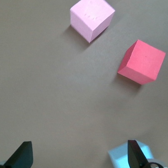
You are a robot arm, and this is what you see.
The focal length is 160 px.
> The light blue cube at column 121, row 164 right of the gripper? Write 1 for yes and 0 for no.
1
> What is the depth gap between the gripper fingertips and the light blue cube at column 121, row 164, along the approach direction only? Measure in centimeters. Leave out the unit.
9.7
